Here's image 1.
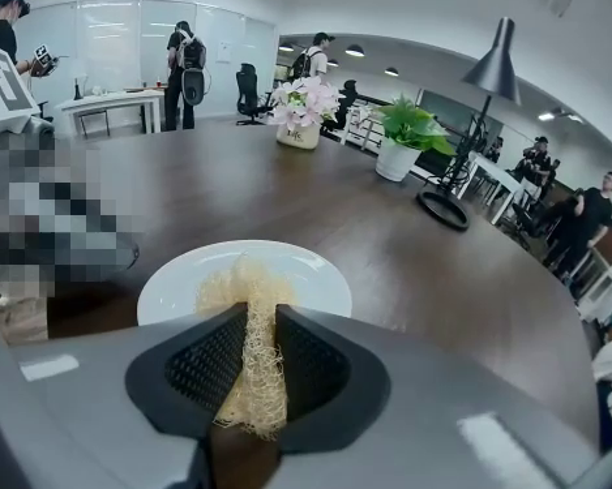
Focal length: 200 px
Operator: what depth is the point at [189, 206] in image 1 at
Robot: 22.5 centimeters.
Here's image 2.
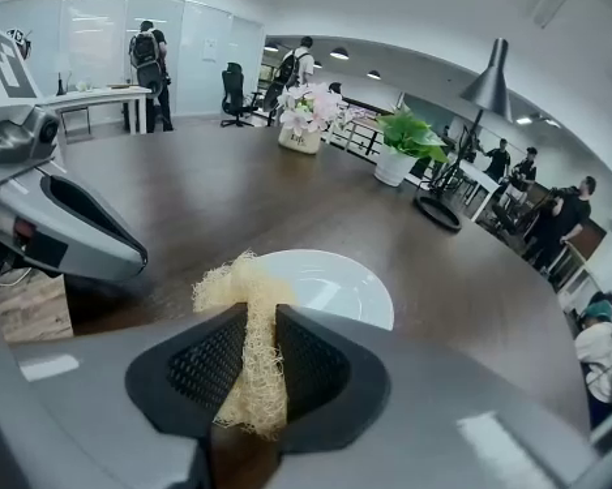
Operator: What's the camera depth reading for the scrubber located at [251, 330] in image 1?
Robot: 8.8 centimeters.
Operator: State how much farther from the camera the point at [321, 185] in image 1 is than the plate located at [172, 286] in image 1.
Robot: 22.3 centimeters.
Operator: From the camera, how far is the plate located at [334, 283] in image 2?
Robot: 20.5 centimeters.
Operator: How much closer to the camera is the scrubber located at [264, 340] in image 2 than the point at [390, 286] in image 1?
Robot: 13.7 centimeters.
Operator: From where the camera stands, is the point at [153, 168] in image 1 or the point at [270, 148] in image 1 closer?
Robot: The point at [153, 168] in image 1.
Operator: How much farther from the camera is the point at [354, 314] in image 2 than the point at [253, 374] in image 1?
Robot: 10.2 centimeters.
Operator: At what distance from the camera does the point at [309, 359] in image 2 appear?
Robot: 7.0 centimeters.
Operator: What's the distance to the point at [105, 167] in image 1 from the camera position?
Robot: 22.3 centimeters.
